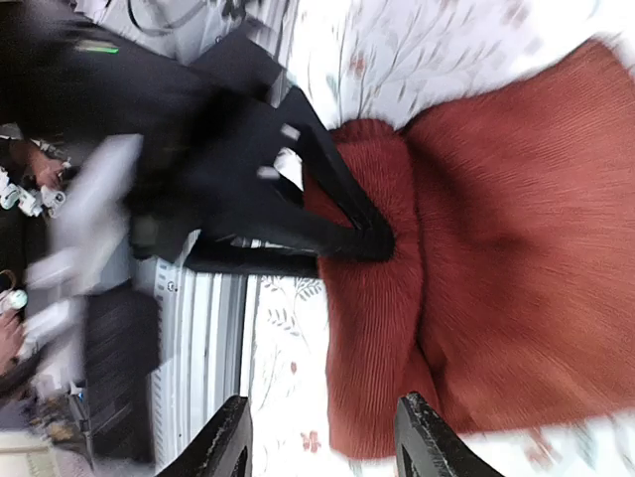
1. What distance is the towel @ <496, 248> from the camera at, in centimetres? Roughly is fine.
13 centimetres, roughly.
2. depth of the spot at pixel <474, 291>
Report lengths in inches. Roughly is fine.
5 inches from the camera.
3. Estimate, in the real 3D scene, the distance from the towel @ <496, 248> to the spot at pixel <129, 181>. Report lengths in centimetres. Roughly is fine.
Roughly 13 centimetres in a straight line.
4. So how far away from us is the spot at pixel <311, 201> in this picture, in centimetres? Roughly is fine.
It's roughly 14 centimetres from the lens.
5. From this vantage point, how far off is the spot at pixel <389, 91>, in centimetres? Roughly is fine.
Its depth is about 17 centimetres.
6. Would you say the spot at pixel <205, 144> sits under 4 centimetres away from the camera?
No.
